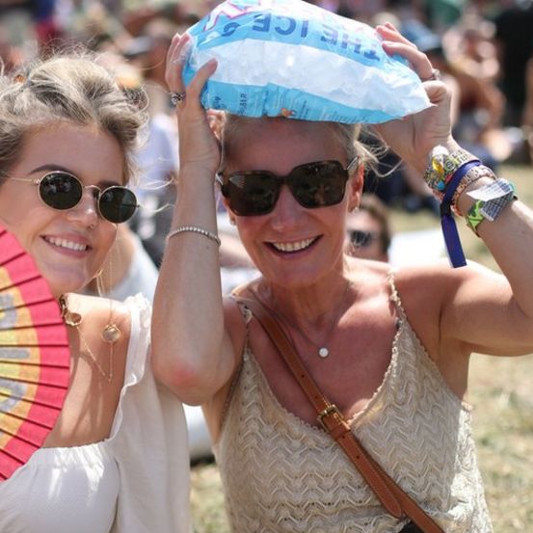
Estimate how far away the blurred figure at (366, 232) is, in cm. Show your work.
Opposite edges: (369, 194), (369, 259)
Real size ≈ 29.9 cm
Size in pixels = 259 − 194 = 65 px
Focal length ≈ 1060 px
Depth = focal length × real size / size in pixels = 1060 × 29.9 / 65 = 487.6 cm
